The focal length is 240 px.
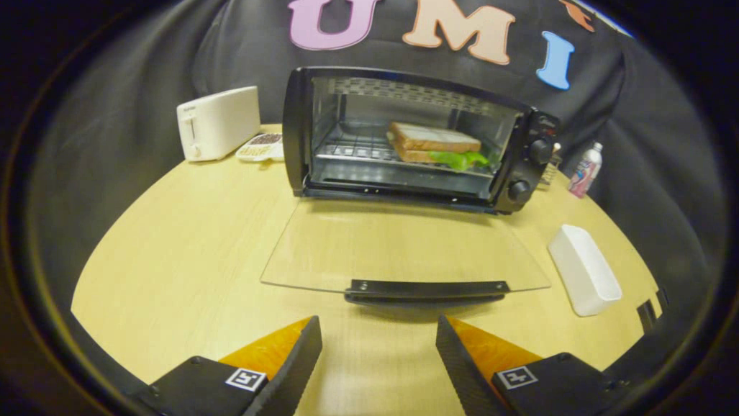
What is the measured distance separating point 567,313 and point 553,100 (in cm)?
85.4

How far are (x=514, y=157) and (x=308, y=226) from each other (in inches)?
11.26

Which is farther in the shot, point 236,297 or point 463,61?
point 463,61

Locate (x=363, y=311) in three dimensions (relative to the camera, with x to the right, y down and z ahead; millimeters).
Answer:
(-7, 102, 186)

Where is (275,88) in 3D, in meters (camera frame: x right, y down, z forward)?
(-0.318, -0.463, 0.648)

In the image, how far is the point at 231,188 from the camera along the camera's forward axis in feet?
1.161

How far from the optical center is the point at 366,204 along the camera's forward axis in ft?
1.128

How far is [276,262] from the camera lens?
0.229 m

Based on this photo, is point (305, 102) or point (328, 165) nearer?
point (305, 102)

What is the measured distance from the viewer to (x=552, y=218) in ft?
1.210

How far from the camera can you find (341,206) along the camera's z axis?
13.07 inches

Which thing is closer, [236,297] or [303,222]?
[236,297]

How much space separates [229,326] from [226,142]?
44.1 cm

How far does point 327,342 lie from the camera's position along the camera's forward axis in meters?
0.155

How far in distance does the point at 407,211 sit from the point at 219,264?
261 millimetres

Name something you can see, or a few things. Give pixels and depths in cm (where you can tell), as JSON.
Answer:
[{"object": "bottle", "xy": [586, 169]}, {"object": "sandwich", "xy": [433, 145], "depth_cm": 29.2}, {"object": "wire rack", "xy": [350, 152]}, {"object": "table", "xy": [206, 250], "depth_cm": 23.1}, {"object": "small plate", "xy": [263, 147], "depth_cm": 44.3}, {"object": "white tray", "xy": [585, 269]}]

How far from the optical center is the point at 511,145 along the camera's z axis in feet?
0.849

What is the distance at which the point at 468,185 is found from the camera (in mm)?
323
